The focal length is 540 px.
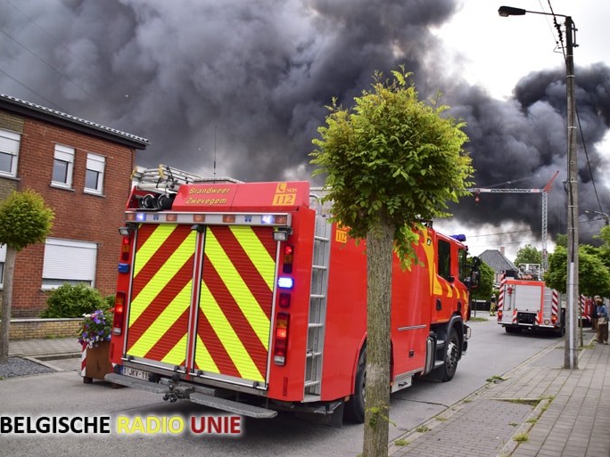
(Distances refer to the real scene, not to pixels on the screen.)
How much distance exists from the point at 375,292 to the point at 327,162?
3.66 feet

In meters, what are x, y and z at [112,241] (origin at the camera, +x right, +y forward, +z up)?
(-6.56, 18.51, -0.46)

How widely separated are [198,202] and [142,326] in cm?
161

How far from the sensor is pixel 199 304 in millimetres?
5947

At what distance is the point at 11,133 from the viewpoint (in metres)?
15.7

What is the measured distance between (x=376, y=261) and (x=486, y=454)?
9.16ft

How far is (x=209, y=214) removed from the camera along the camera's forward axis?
5.97m

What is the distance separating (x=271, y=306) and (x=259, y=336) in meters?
0.34

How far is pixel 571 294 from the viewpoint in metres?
12.4

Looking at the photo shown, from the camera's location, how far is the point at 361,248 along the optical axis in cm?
646

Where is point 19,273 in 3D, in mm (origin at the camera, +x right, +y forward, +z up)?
(-8199, 15616, -1306)

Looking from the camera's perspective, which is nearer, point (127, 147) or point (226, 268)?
point (226, 268)

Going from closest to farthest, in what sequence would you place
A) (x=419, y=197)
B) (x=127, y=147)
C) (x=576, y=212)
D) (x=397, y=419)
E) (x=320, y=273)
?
(x=419, y=197) < (x=320, y=273) < (x=397, y=419) < (x=576, y=212) < (x=127, y=147)

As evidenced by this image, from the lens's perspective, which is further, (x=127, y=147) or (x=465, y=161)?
(x=127, y=147)

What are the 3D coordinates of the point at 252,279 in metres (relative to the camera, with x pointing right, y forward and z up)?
(-0.55, 5.65, -0.53)

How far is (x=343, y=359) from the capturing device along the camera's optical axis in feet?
19.9

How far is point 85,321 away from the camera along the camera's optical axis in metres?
8.59

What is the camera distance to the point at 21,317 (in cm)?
1565

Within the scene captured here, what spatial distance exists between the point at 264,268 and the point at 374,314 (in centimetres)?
165

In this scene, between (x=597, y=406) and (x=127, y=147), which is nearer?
(x=597, y=406)

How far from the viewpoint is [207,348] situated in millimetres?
5812

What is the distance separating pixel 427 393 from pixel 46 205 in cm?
1264

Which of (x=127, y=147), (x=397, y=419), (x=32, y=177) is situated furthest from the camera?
(x=127, y=147)
